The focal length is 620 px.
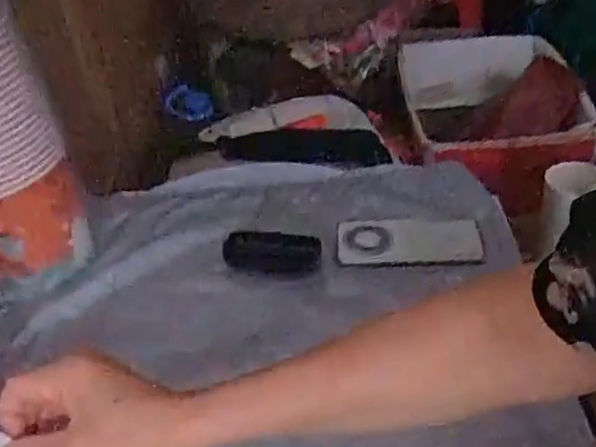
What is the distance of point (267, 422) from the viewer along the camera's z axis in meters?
0.401

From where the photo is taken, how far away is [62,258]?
691 mm

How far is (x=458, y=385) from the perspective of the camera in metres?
0.405

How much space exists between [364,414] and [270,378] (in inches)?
2.58

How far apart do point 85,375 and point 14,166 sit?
0.305 meters

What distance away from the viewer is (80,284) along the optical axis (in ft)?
2.197

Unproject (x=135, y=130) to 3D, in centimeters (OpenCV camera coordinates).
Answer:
(-29.7, -16.9, 113.9)

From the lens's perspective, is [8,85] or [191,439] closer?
[191,439]

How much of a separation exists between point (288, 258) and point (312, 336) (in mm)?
108

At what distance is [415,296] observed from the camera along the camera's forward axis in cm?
67.3

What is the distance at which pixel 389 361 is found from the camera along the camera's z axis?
15.66 inches

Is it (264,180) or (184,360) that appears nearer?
(184,360)

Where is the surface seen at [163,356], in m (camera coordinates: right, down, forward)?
(-0.143, 0.142, 0.652)

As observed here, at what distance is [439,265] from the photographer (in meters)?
0.698

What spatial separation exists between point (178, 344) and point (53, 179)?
229mm

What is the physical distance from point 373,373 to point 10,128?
0.421 m

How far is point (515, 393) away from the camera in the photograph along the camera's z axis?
1.337 ft

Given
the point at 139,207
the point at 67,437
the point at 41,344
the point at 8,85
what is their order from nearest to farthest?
1. the point at 67,437
2. the point at 8,85
3. the point at 41,344
4. the point at 139,207

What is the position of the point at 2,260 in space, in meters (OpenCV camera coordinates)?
(-0.318, 0.040, 0.659)

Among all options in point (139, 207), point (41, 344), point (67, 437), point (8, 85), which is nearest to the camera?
point (67, 437)

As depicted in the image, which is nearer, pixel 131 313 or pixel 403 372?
pixel 403 372

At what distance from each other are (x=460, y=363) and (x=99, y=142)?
3.015ft

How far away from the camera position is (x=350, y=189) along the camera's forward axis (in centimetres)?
83.0
